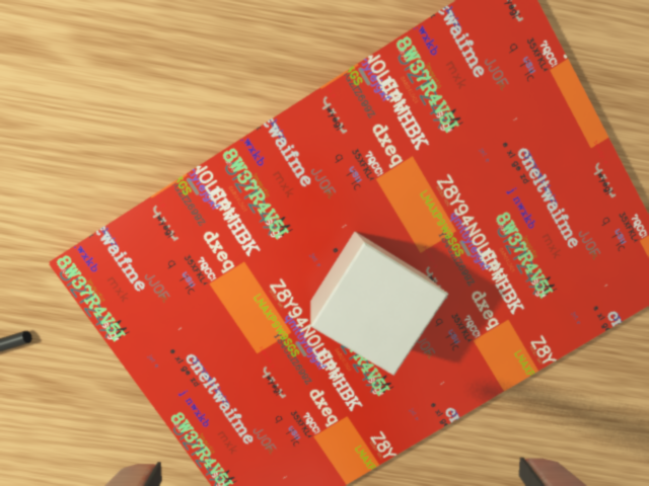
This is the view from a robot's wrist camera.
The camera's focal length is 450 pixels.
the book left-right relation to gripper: right
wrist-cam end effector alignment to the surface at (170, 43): 7 cm to the left and 12 cm up
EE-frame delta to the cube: 2 cm to the right, 2 cm up and 8 cm forward
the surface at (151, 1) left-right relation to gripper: left
